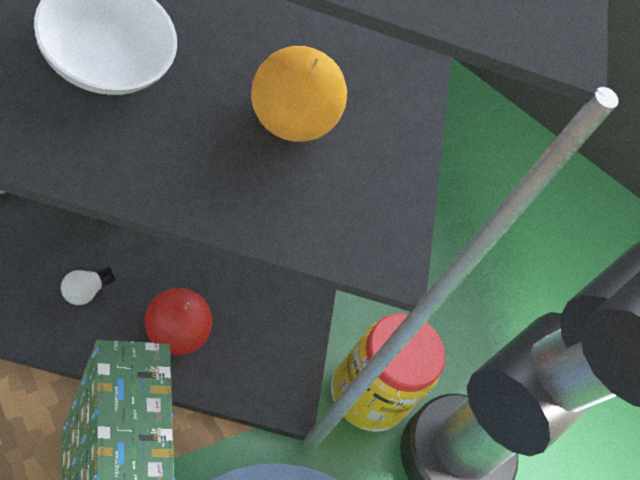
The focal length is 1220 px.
which one closer to camera, the surface at <216, 117> or the bulb at <85, 284>?
(a) the bulb at <85, 284>
(b) the surface at <216, 117>
Answer:
b
Give me the range from the camera to the jar at <396, 380>.
(a) 1.170 m
(b) 0.761 m
(c) 0.495 m
Answer:
a
the camera and the surface at <306, 410> less than 0.7 m apart?
(a) No
(b) Yes
Answer:
a
the depth at the bowl at <106, 42>?
(a) 0.500 m
(b) 2.071 m
(c) 4.216 m
(d) 1.018 m
Answer:
d
Depth estimate for the surface at <98, 413>, please.
(a) 0.965 m
(b) 0.649 m
Answer:
a
Does the surface at <258, 172> or the surface at <148, 247> sit farther from the camera?
(a) the surface at <148, 247>
(b) the surface at <258, 172>
Answer:
a
How far is the surface at <306, 410> located from the surface at <258, 172>?
(a) 0.490 m
(b) 0.329 m
(c) 0.221 m
Answer:
b
Along the viewing direction, how far away is the surface at <138, 311>?
(a) 1.235 m
(b) 2.613 m
Answer:
a
